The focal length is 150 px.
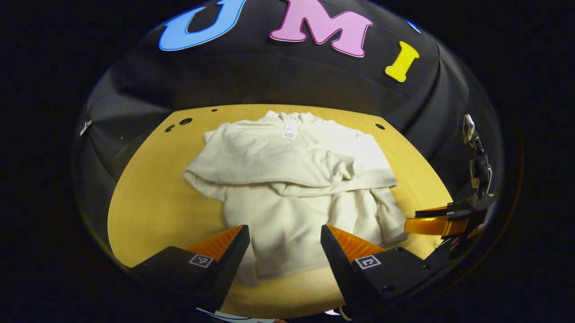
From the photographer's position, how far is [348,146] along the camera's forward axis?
0.36 m

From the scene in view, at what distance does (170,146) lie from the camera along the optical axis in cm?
32.8

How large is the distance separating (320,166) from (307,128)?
7.30 inches

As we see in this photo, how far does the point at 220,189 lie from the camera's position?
0.782ft

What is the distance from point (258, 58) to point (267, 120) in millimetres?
255

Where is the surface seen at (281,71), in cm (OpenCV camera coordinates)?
(-2.0, -37.0, 40.0)

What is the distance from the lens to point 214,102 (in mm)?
483

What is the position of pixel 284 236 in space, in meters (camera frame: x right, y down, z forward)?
(-0.005, 0.120, 0.190)

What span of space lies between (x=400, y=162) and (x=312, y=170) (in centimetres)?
34.6

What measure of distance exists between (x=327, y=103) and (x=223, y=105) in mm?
453

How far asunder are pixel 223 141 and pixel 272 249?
0.945 ft

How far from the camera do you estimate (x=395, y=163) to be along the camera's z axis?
0.37m

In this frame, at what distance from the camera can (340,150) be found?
34.1cm

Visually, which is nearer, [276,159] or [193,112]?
[276,159]

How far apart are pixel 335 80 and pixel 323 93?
83mm

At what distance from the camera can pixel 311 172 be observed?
265 millimetres

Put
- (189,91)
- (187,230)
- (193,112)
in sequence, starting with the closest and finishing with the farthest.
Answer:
(187,230)
(189,91)
(193,112)

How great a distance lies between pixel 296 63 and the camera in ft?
1.22

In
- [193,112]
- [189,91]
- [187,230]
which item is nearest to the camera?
[187,230]

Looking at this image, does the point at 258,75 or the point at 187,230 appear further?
the point at 258,75

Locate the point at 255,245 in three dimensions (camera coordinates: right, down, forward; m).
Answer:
(-0.046, 0.130, 0.174)

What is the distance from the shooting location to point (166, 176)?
249 mm

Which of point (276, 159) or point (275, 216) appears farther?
point (276, 159)
